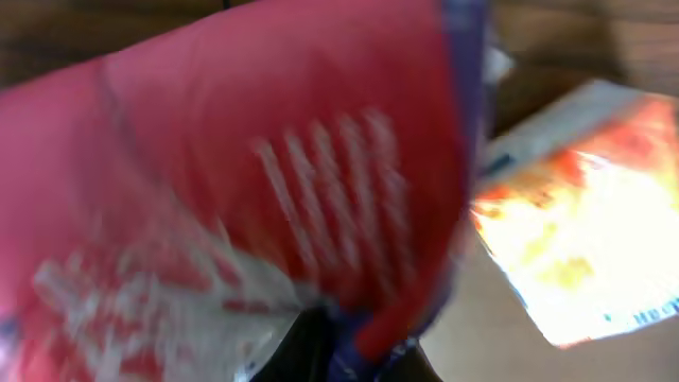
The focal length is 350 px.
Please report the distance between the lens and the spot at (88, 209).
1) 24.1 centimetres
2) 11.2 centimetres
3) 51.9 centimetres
2
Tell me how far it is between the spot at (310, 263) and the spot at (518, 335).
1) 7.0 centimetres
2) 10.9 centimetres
2
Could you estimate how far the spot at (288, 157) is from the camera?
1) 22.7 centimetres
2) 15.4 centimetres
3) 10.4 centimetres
3
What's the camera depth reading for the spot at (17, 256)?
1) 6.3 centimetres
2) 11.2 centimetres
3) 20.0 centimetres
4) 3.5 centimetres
2
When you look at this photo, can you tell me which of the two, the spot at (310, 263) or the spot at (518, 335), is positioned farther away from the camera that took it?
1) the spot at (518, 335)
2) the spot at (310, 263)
1
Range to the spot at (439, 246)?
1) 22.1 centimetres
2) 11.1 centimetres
2
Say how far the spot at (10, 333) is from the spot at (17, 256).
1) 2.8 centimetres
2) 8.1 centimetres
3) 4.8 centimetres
1
